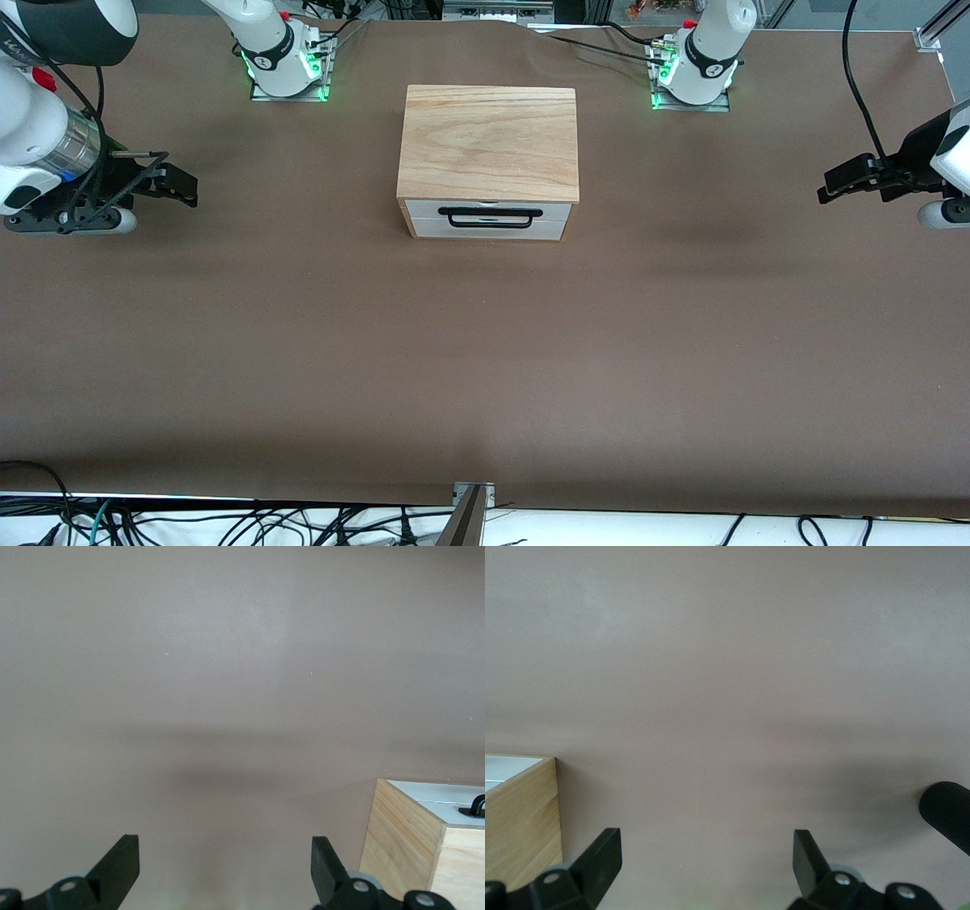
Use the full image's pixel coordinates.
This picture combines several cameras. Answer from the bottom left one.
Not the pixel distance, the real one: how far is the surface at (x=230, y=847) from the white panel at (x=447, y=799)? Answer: About 43.4 centimeters apart.
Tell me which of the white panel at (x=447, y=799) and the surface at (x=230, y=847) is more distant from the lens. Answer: The surface at (x=230, y=847) is deeper.
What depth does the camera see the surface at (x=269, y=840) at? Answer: 63.7 centimeters from the camera.
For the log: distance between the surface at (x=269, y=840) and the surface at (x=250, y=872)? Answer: 9.2 centimeters
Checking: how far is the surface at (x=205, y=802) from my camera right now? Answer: It's about 60.9 centimeters away.
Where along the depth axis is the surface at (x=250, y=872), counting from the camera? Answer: About 65.1 centimeters.
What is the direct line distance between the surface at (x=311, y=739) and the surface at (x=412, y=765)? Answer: Somewhere around 23.4 centimeters.
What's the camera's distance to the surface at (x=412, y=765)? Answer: The depth is 62.4 centimeters.
